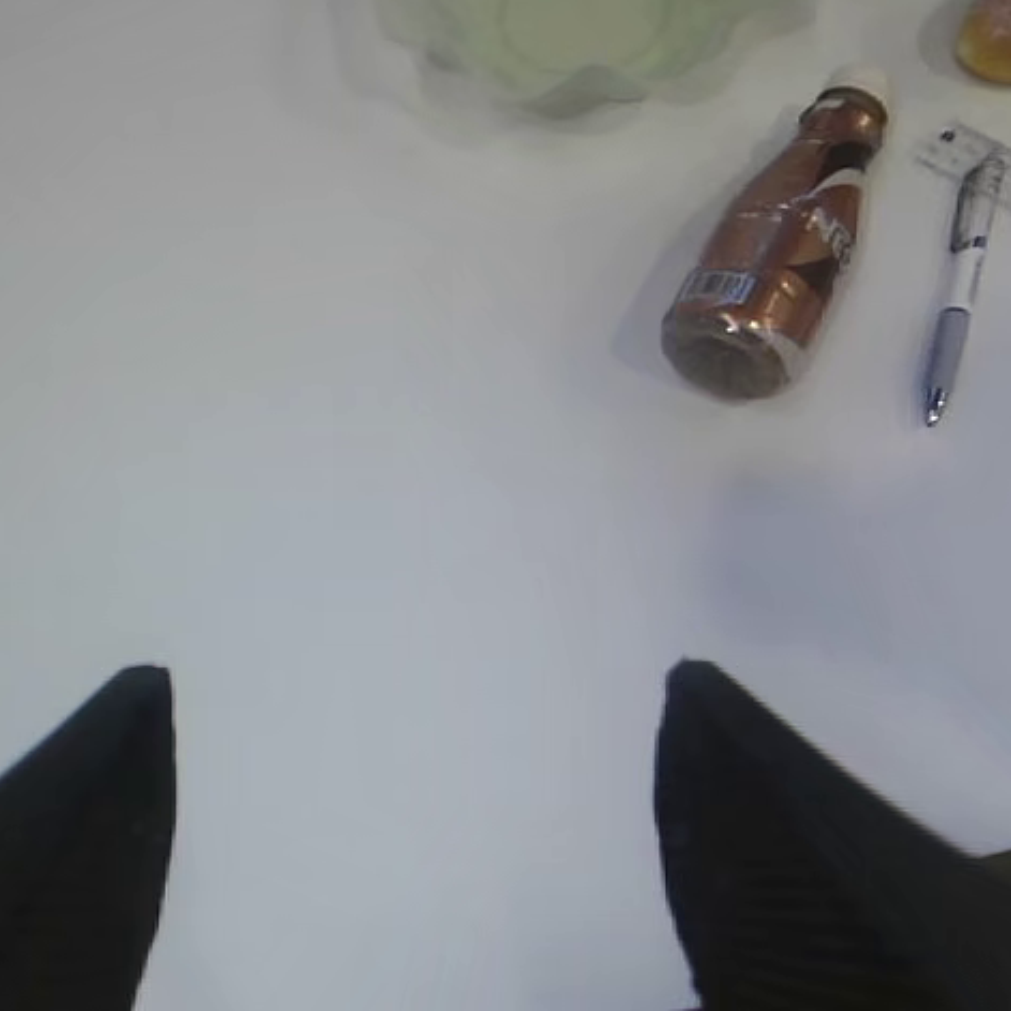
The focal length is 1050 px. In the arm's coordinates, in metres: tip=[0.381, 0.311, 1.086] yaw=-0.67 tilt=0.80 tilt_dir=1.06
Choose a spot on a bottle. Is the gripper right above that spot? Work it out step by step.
Bottle: at (743, 323)
Where the gripper would land: (540, 875)
Offset right in the image ≈ 0.093 m
Offset up in the image ≈ 0.201 m
Image right, in the arm's axes = (cos(yaw), sin(yaw)) = (cos(-0.67), sin(-0.67)) = (0.784, -0.621)
Image up, in the arm's axes = (-sin(yaw), cos(yaw)) = (0.621, 0.784)
Move = offset right × image right + offset up × image up = 0.093 × (0.784, -0.621) + 0.201 × (0.621, 0.784) = (0.198, 0.100) m
Goal = tip + move = (0.381, 0.311) + (0.198, 0.100) = (0.579, 0.411) m
Length of the move = √(0.198² + 0.100²) = 0.222 m
Lined up (within 0.02 m)? 0.222 ≥ 0.02, so no
